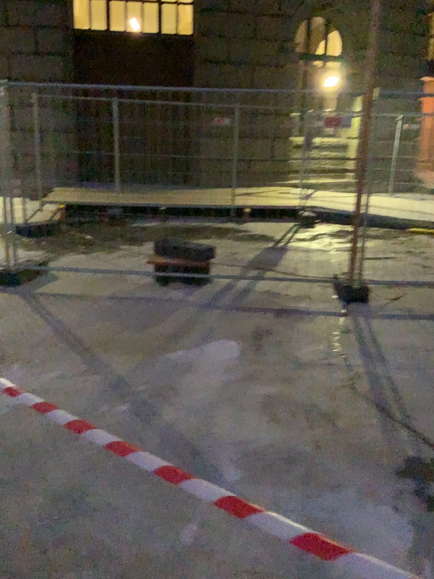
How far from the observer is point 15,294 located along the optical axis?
193 inches

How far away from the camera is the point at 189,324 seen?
14.5 ft

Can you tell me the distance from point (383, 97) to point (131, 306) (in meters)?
2.95

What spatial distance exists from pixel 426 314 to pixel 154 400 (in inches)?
110

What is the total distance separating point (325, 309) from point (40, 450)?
2.94 metres

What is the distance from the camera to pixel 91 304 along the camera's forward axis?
188 inches

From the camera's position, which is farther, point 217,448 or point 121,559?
point 217,448

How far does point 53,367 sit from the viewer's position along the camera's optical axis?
3.51 meters

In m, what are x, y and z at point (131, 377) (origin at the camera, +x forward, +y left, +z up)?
(3.44, 0.54, -0.56)

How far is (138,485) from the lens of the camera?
2428mm

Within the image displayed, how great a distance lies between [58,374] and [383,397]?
2019 millimetres

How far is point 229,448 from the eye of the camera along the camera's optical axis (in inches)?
106

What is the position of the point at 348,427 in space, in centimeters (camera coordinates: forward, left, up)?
(292, -71, -75)

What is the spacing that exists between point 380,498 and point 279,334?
1997 millimetres

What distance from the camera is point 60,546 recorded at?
2.03 metres

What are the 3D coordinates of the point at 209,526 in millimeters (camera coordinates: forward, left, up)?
(2193, 30, -952)

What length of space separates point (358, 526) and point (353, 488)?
0.83ft

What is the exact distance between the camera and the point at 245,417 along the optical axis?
3.01 m

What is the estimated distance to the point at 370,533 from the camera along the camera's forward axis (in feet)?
7.00
